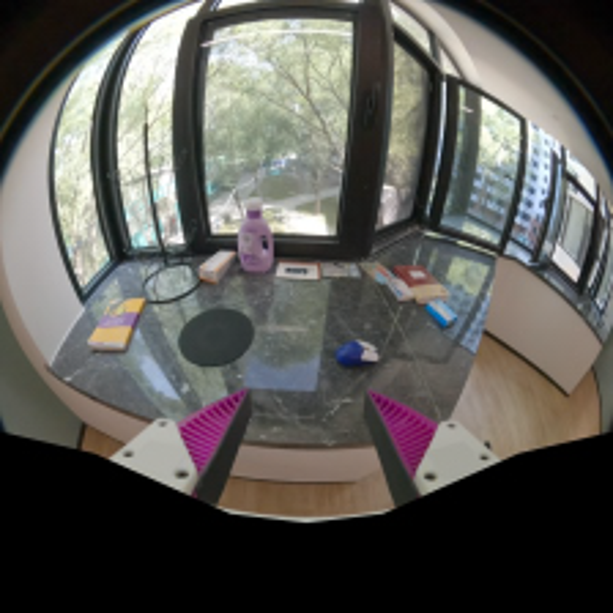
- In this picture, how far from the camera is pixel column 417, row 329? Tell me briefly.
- Maybe 68.2 cm.
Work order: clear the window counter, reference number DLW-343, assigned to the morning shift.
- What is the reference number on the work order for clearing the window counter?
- The reference number is DLW-343.
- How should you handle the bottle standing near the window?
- Grip it gently around the body and keep it upright so that nothing spills.
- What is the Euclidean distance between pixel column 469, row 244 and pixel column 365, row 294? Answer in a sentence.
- I get 107.7 cm.
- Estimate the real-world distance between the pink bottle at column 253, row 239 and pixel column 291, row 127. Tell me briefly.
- Roughly 44.2 cm.
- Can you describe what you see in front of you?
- I see a dark, glossy stone-like surface by large black-framed windows, holding a purple bottle, a round dark mat, a blue and white object and several boxes or books, with my two gripper fingers in the foreground.
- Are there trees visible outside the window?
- Yes, there are trees outside.
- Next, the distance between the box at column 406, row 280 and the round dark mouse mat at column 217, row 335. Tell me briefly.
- Straight line: 68.0 cm.
